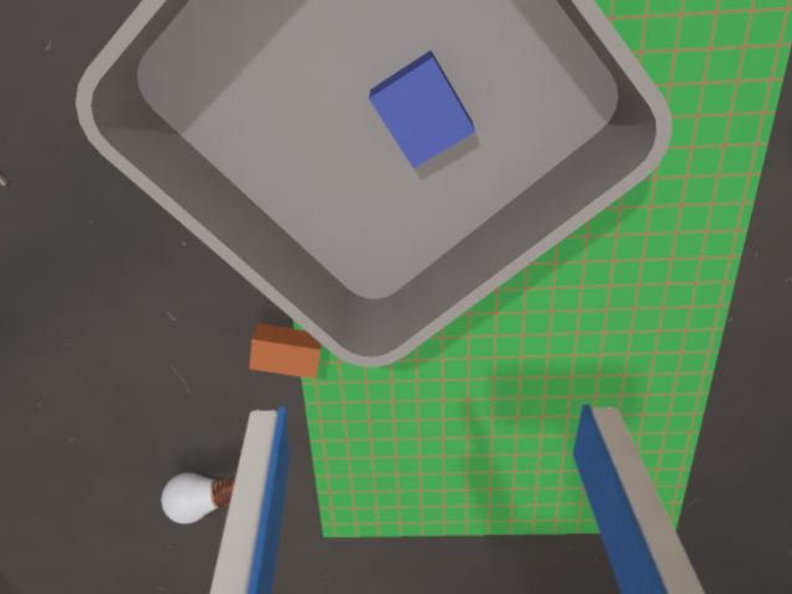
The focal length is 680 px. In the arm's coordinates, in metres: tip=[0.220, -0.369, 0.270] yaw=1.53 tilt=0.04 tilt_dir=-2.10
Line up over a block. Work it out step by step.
Block: at (421, 109)
Going straight down, the gripper lands at: (413, 104)
Gap right in the image ≈ 0.003 m
Gap up in the image ≈ -0.002 m
Image right, in the arm's axes = (cos(yaw), sin(yaw)) = (cos(1.53), sin(1.53)) = (0.041, 0.999)
Image up, in the arm's axes = (-sin(yaw), cos(yaw)) = (-0.999, 0.041)
Move = gap right * image right + gap up * image up = 0.003 * (0.041, 0.999) + (-0.002) * (-0.999, 0.041) = (0.002, 0.003) m
Goal = tip + move = (0.220, -0.369) + (0.002, 0.003) = (0.222, -0.366) m
Length of the move = sqrt(0.002^2 + 0.003^2) = 0.004 m
Already lined up (within 0.02 m)? 0.004 < 0.02, so yes
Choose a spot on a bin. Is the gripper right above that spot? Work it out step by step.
Bin: at (328, 171)
Going straight down, the gripper lands at: (413, 104)
Gap right in the image ≈ -0.041 m
Gap up in the image ≈ -0.037 m
Image right, in the arm's axes = (cos(yaw), sin(yaw)) = (cos(1.53), sin(1.53)) = (0.041, 0.999)
Image up, in the arm's axes = (-sin(yaw), cos(yaw)) = (-0.999, 0.041)
Move = gap right * image right + gap up * image up = -0.041 * (0.041, 0.999) + (-0.037) * (-0.999, 0.041) = (0.035, -0.042) m
Goal = tip + move = (0.220, -0.369) + (0.035, -0.042) = (0.255, -0.411) m
Length of the move = sqrt(0.035^2 + (-0.042)^2) = 0.055 m
Lined up (within 0.02 m)? 0.055 >= 0.02, so no
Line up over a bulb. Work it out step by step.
Bulb: at (194, 496)
Going straight down, the gripper lands at: (413, 104)
Gap right in the image ≈ -0.129 m
Gap up in the image ≈ -0.240 m
Image right, in the arm's axes = (cos(yaw), sin(yaw)) = (cos(1.53), sin(1.53)) = (0.041, 0.999)
Image up, in the arm's axes = (-sin(yaw), cos(yaw)) = (-0.999, 0.041)
Move = gap right * image right + gap up * image up = -0.129 * (0.041, 0.999) + (-0.240) * (-0.999, 0.041) = (0.234, -0.139) m
Goal = tip + move = (0.220, -0.369) + (0.234, -0.139) = (0.454, -0.508) m
Length of the move = sqrt(0.234^2 + (-0.139)^2) = 0.272 m
Already lined up (within 0.02 m)? 0.272 >= 0.02, so no
